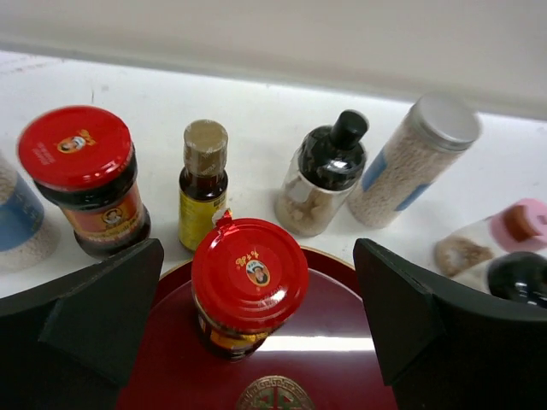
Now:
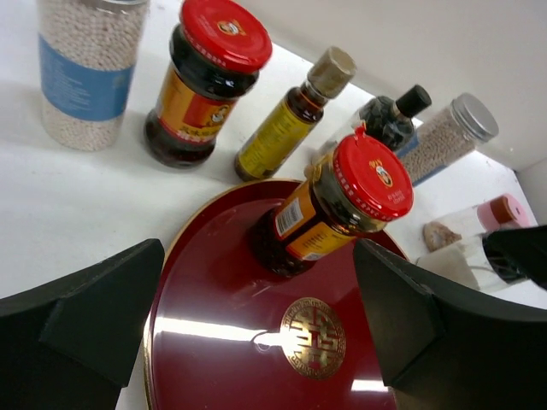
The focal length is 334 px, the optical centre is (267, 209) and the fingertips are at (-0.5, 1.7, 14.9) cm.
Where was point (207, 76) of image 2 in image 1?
[66, 199]
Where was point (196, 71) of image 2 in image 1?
[56, 199]
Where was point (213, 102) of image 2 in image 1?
[94, 213]
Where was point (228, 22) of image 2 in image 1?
[73, 137]
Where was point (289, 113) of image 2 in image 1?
[186, 197]
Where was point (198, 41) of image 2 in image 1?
[39, 176]
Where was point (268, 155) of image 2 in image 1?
[192, 232]
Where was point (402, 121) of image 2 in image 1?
[345, 155]
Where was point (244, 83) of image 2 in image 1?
[118, 183]
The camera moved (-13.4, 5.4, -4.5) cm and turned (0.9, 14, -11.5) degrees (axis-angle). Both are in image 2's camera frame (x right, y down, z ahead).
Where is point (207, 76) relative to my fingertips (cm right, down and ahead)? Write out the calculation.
Match in image 1: (66, 199)
Lens distortion: small
Without the rotation = (66, 199) rotated by (-0.9, -14, 11.5) degrees = (-59, 145)
Shift in x = -59 - 207 = -266 px
Pixels from centre = -59 - 267 = -326 px
Depth = (focal length * move right - pixels from centre * move ahead) / shift = (334 * (-13.4) - (-326) * (-4.5)) / (-266) = (-4475.6 - 1467) / (-266) = -5942.6 / (-266) = 22.3 cm
Right of the camera = (x - centre x) * depth / focal length = (207 - 267) * 22.3 / 334 = -4.0 cm
Down from the camera = (y - centre y) * depth / focal length = (76 - 209) * 22.3 / 334 = -8.9 cm
Offset = (right, down, depth) - fingertips = (-4.0, -8.9, 22.3) - (-0.5, 1.7, 14.9) = (-3.5, -10.6, 7.4) cm
Is that point where the fingertips would close? no
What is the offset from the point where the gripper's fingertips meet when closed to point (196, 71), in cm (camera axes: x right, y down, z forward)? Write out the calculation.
Match in image 1: (56, 199)
Lens distortion: small
Without the rotation = (56, 199) rotated by (-0.9, -14, 11.5) degrees = (-73, 142)
Shift in x = -73 - 196 = -269 px
Pixels from centre = -73 - 267 = -340 px
Depth = (focal length * move right - pixels from centre * move ahead) / shift = (334 * (-13.4) - (-340) * (-4.5)) / (-269) = (-4475.6 - 1530) / (-269) = -6005.6 / (-269) = 22.3 cm
Right of the camera = (x - centre x) * depth / focal length = (196 - 267) * 22.3 / 334 = -4.7 cm
Down from the camera = (y - centre y) * depth / focal length = (71 - 209) * 22.3 / 334 = -9.2 cm
Offset = (right, down, depth) - fingertips = (-4.7, -9.2, 22.3) - (-0.5, 1.7, 14.9) = (-4.2, -10.9, 7.4) cm
Is that point where the fingertips would close? no
